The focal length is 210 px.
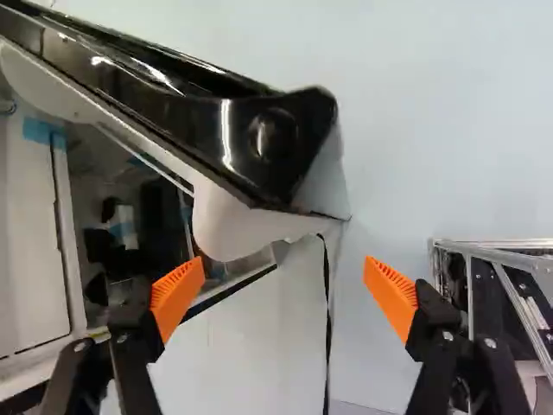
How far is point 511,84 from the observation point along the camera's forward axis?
0.684 meters

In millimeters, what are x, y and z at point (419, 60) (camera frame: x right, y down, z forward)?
(522, -604, 783)

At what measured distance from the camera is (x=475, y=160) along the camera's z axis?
0.709 meters

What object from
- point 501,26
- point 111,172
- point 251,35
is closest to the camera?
point 111,172

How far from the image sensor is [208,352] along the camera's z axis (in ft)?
3.196

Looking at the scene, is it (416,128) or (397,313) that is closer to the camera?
(397,313)

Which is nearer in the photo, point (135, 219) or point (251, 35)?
point (135, 219)

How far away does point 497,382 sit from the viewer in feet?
0.264

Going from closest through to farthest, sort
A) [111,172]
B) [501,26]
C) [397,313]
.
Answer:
1. [397,313]
2. [111,172]
3. [501,26]

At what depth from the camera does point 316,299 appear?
2.736 ft

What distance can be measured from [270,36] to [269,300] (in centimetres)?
118.7

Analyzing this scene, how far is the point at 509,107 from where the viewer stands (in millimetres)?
683

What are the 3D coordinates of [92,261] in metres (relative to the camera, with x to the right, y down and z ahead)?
(-0.511, 0.120, 0.539)

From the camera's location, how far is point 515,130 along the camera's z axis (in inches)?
26.60

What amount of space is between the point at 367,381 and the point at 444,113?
103.4 cm

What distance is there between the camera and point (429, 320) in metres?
0.111

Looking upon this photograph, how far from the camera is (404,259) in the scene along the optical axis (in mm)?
756

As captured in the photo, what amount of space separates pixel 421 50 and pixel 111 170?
1167 mm

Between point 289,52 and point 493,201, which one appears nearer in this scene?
point 493,201

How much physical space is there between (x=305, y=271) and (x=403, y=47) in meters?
0.975

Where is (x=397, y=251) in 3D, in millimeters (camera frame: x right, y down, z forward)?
(419, 130, 763)

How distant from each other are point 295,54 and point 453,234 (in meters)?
0.962
